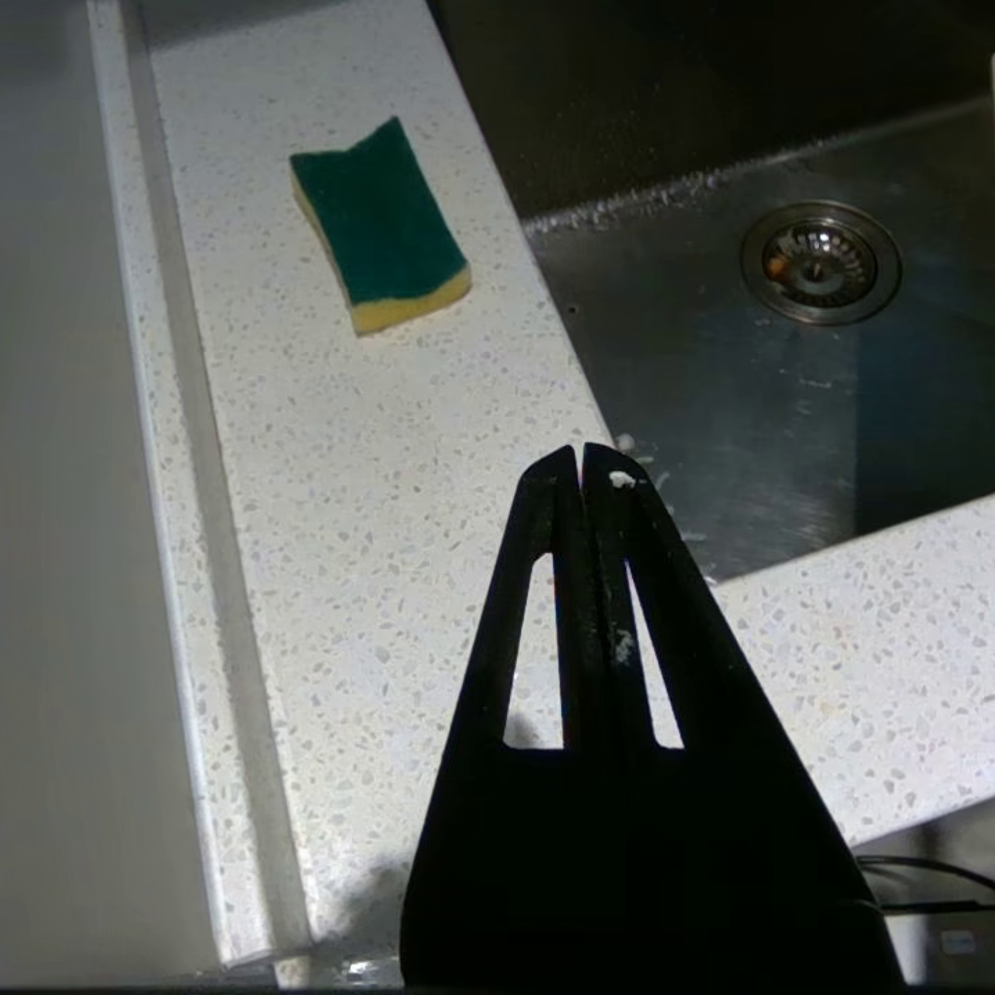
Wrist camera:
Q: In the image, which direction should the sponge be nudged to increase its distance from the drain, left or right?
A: left
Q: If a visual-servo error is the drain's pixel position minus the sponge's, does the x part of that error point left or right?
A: right
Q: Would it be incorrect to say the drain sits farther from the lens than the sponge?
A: no
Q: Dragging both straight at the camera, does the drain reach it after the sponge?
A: yes
